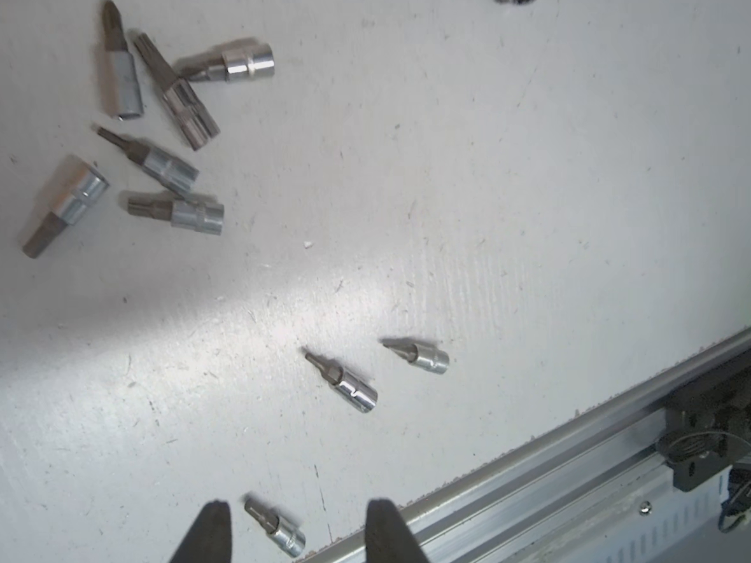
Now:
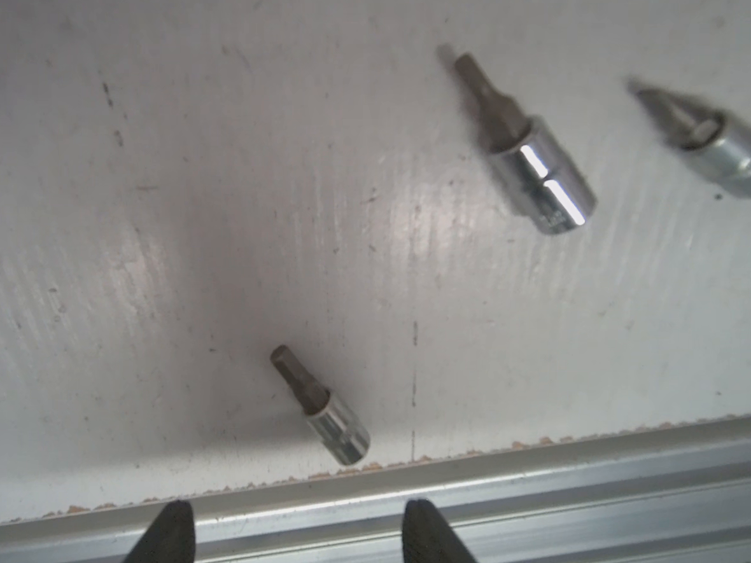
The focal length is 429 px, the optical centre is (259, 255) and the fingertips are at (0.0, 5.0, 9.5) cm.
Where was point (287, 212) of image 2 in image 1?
[241, 430]
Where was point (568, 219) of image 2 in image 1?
[369, 405]
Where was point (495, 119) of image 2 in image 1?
[327, 372]
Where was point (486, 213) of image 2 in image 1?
[335, 407]
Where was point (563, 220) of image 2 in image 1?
[367, 406]
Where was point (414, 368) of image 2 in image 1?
[320, 489]
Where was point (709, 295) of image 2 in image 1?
[447, 412]
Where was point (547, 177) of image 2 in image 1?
[355, 391]
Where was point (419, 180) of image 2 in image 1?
[301, 401]
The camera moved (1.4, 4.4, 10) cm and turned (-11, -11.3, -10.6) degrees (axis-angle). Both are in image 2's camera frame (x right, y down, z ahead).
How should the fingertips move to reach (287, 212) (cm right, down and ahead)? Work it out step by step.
In image 1: (241, 430)
Lens distortion: small, but non-square pixels can throw off triangulation
Estimated depth ~ 9.0 cm
Right of the camera = (x - centre x) * depth / focal length = (287 - 259) * 9.0 / 429 = 0.6 cm
Down from the camera = (y - centre y) * depth / focal length = (212 - 255) * 9.0 / 429 = -0.9 cm
From the fingertips = (right, down, depth) - fingertips = (0.6, -0.9, 9.0) - (0.0, 5.0, 9.5) = (0.6, -5.9, -0.5) cm
Would the fingertips close on that exact spot? no
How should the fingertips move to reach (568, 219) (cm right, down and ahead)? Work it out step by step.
In image 1: (369, 405)
Lens distortion: small
Corrected for the turn = (369, 405) rotated by (11, 11.3, 10.6) degrees = (433, 350)
Parallax in x = 433 - 568 = -135 px
Pixels from centre = 433 - 259 = 174 px
Depth = (focal length * move right - pixels from centre * move ahead) / parallax = (429 * 1.4 - 174 * 10) / (-135) = (600.6 - 1740) / (-135) = -1139.4 / (-135) = 8.4 cm
Right of the camera = (x - centre x) * depth / focal length = (568 - 259) * 8.4 / 429 = 6.1 cm
Down from the camera = (y - centre y) * depth / focal length = (219 - 255) * 8.4 / 429 = -0.7 cm
From the fingertips = (right, down, depth) - fingertips = (6.1, -0.7, 8.4) - (0.0, 5.0, 9.5) = (6.1, -5.7, -1.1) cm
Would the fingertips close on that exact spot? no
